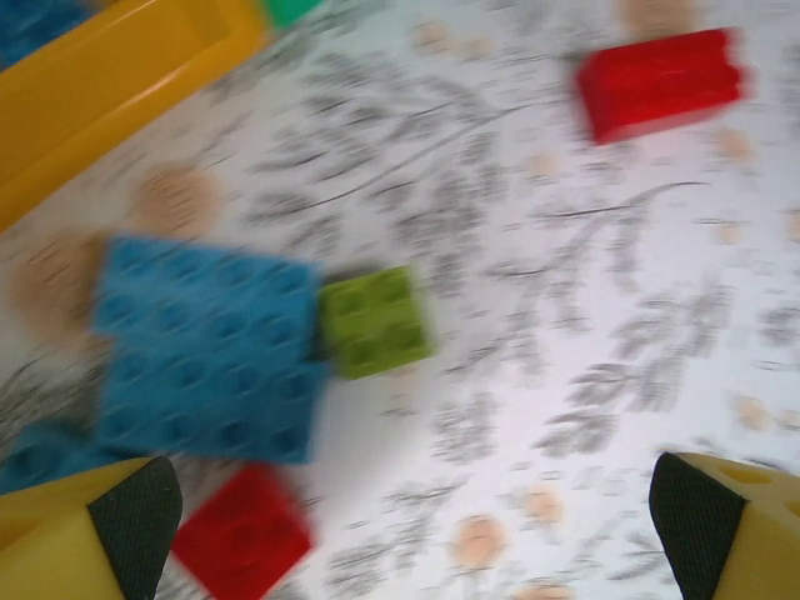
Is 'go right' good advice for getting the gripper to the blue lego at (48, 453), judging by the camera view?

no

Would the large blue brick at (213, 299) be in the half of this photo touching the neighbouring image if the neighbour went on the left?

yes

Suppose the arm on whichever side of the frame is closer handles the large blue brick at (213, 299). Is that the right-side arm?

no

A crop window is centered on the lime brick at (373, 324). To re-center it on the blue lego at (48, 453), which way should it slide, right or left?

left

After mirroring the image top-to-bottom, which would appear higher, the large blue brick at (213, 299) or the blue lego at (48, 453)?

the blue lego

